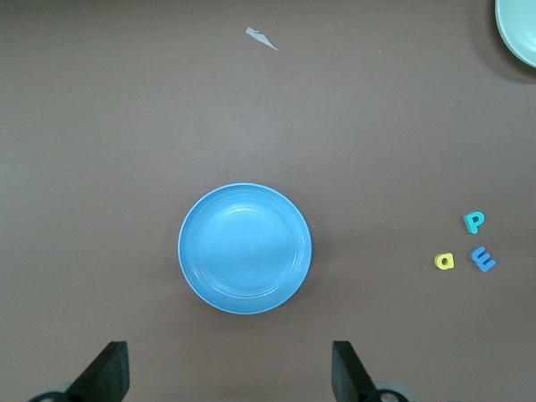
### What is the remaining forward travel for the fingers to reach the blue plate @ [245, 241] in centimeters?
36.7 centimetres

